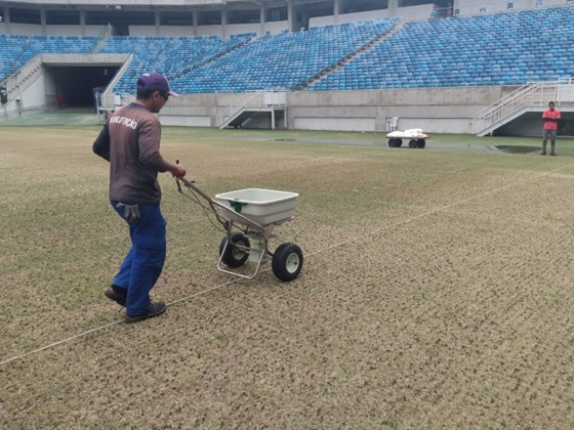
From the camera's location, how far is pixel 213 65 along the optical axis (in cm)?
3956

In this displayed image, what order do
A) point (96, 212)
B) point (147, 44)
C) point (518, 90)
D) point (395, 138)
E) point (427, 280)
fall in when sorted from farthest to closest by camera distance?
point (147, 44) → point (518, 90) → point (395, 138) → point (96, 212) → point (427, 280)

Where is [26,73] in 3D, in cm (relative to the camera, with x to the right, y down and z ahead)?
(-2065, -1125, 4019)

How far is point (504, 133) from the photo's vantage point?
2292cm

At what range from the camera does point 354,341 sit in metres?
3.49

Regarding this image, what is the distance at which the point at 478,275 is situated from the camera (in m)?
4.78

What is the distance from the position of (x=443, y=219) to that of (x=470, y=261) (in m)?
1.82

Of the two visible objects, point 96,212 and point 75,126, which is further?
point 75,126

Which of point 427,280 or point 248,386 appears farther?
point 427,280

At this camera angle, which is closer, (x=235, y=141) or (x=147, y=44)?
(x=235, y=141)

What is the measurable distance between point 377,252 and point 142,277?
2.72m

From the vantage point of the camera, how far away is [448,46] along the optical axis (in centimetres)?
2912

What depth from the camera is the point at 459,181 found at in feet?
33.2

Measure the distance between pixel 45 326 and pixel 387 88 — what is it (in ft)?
80.4

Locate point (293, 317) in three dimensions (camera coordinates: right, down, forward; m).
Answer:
(0.05, 0.79, 3.87)

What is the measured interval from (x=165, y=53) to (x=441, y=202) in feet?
134

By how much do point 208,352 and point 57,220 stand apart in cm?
457

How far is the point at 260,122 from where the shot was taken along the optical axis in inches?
1217

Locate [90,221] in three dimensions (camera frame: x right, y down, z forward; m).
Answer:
(-2.69, 0.09, 6.98)

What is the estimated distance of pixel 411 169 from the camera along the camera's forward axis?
11.9m

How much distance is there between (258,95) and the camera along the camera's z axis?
29.1 metres

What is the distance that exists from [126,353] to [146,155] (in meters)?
1.34

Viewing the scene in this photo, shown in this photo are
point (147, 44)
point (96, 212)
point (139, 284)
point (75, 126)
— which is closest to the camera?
point (139, 284)
